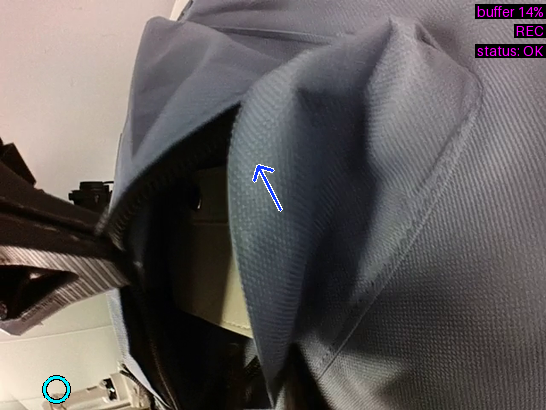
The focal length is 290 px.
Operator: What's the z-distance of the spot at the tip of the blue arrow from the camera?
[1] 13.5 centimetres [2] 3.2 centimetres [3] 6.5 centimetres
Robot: 3
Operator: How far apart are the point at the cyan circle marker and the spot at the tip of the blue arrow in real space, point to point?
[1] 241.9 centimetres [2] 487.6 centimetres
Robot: 1
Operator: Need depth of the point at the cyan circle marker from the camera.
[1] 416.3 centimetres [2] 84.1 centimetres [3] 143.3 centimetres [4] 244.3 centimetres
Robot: 3
